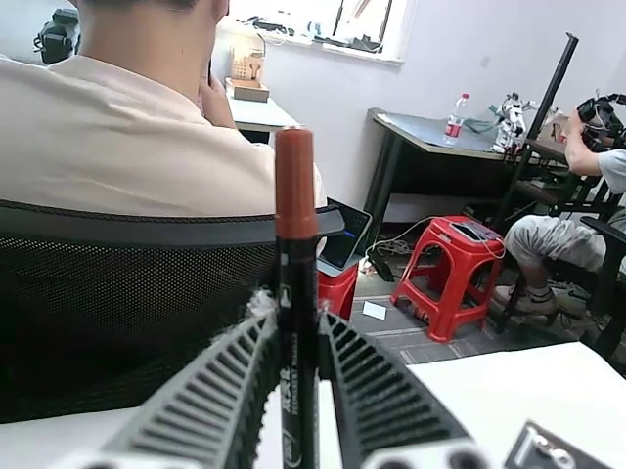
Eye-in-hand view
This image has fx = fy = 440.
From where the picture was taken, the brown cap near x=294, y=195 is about 11.4 centimetres away.
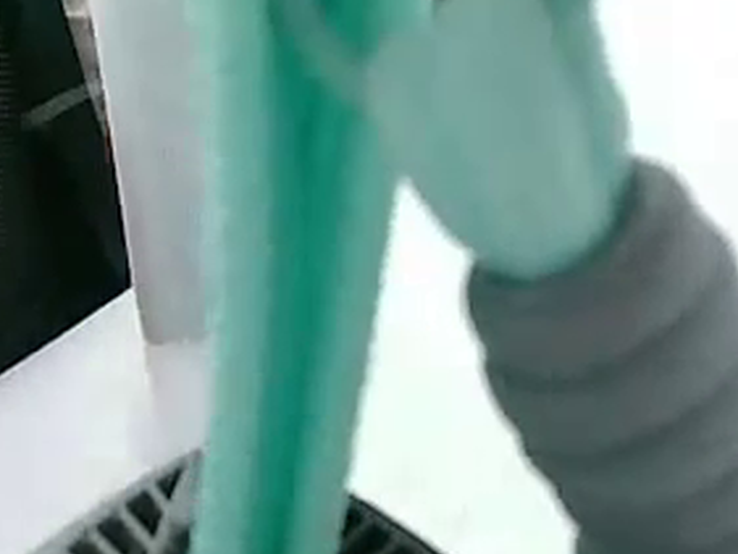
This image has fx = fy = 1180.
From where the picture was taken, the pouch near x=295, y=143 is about 7.8 centimetres away.
